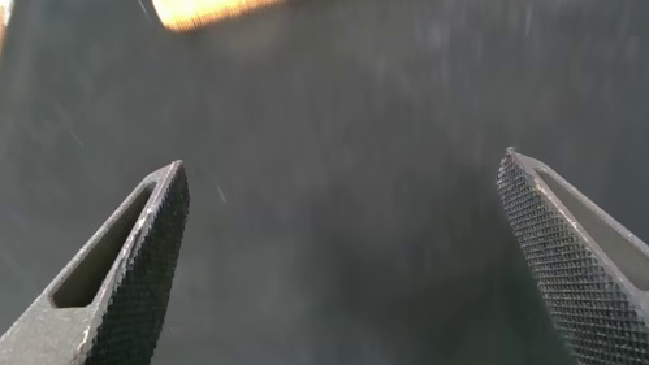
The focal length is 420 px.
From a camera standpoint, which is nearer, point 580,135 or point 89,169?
point 580,135

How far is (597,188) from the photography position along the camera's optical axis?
247 millimetres

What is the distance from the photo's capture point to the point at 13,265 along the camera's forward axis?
284mm

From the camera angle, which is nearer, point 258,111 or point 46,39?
point 258,111

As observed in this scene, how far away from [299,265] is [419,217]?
0.077 m

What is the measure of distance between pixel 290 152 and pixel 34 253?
195 mm

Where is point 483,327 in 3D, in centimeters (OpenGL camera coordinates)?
(8.0, -7.4, -21.5)

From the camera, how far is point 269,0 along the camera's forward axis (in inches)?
15.35

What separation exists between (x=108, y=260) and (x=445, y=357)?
17.8 cm

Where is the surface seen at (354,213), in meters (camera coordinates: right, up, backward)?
(0.018, -0.019, -0.263)

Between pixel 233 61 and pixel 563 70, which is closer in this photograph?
pixel 563 70

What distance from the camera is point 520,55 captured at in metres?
0.308

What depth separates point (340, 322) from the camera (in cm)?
22.6

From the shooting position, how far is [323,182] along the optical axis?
0.280 metres

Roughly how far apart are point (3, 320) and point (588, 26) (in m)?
0.451

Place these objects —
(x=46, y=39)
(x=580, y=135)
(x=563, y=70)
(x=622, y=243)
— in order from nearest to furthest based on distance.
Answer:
(x=622, y=243), (x=580, y=135), (x=563, y=70), (x=46, y=39)

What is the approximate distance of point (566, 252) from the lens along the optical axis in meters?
0.094

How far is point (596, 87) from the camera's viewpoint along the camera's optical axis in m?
0.283

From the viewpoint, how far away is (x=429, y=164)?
273 millimetres

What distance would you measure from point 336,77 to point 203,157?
11.9cm

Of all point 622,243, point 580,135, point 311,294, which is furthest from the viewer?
point 580,135

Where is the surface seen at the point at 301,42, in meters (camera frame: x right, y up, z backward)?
(-0.020, 0.118, -0.354)

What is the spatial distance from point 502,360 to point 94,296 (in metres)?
0.194
